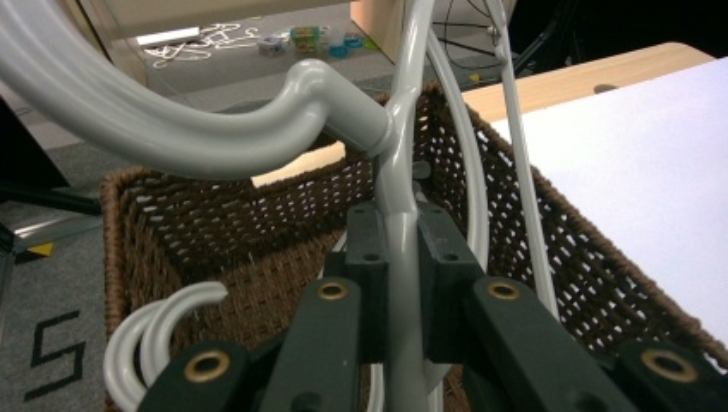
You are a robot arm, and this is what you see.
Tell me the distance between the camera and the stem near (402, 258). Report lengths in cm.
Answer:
9.4 cm.
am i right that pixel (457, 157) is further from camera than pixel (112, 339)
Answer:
Yes.
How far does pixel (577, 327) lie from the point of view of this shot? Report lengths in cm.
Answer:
25.0 cm.
